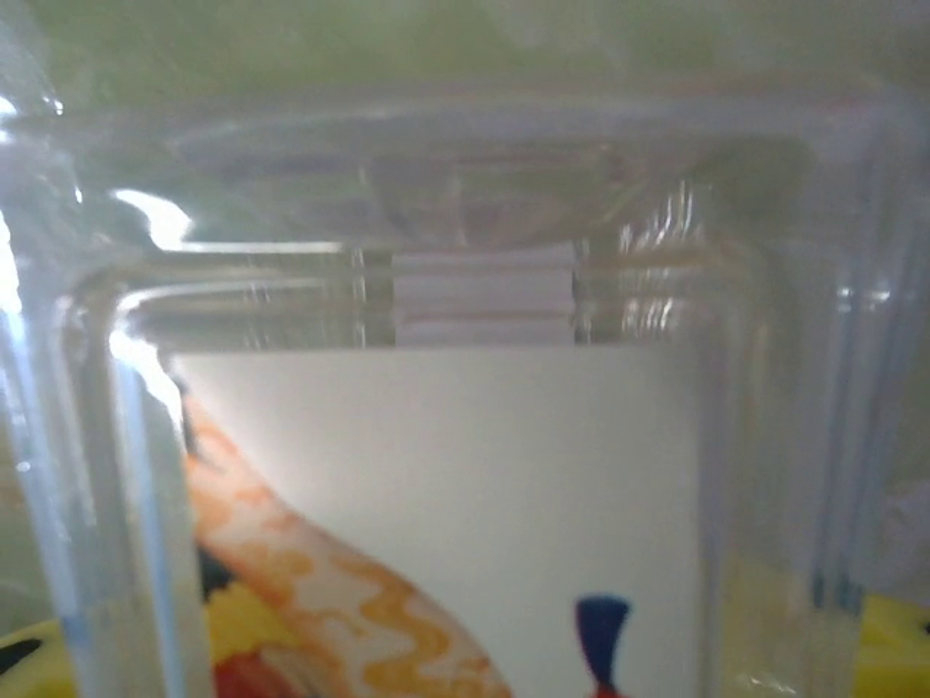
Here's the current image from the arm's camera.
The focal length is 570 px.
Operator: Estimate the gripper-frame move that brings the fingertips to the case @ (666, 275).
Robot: right by 26 mm; up by 48 mm; forward by 8 mm
